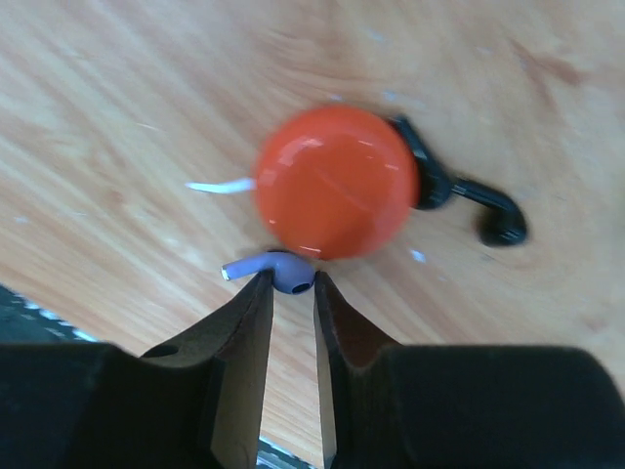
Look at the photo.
Estimate how far from the lens the surface at 555,281 is. Tell me briefly.
14.8 cm from the camera.
Tell me the distance from the viewpoint to the surface at 73,169. Tell me briefly.
It's roughly 13.0 cm from the lens.
Does the gap between the lens and the surface at 305,27 exceed 5.4 cm? Write 1 for yes and 0 for no.
1
Answer this for the image: the surface at 431,249 closer to the camera than the surface at 273,418? Write 1 for yes and 0 for no.
1
how far apart the surface at 606,269 and the surface at 431,249
Tell me briefly.
Around 6.9 cm.
Say how far the surface at 273,418 is from the surface at 73,169. Tell me briefly.
I'd say 15.5 cm.
